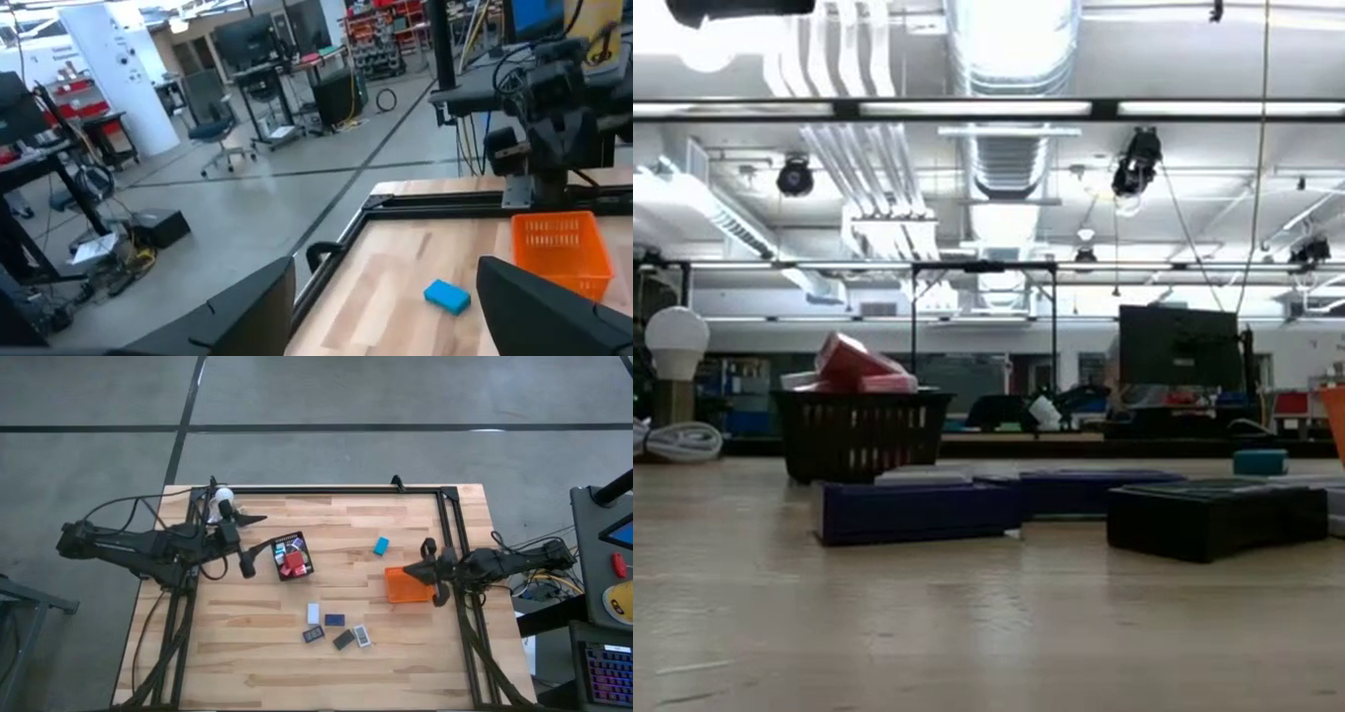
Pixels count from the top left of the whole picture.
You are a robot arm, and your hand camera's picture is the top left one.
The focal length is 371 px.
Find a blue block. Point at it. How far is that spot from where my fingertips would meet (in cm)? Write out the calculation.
Where the fingertips would meet: pixel (390, 270), depth: about 11.0 cm
Blue block: pixel (449, 296), depth: about 53.8 cm
Ahead = object depth - fingertip depth = 53.8 - 11.0 = 42.8 cm
Right of the fingertips: about 12.5 cm
Down from the fingertips: about 11.2 cm
Total distance = sqrt(ahead^2 + right^2 + down^2) = sqrt(42.8^2 + 12.5^2 + 11.2^2) = 46.0 cm
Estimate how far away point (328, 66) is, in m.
5.612
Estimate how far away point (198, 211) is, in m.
3.734
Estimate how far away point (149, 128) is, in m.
5.581
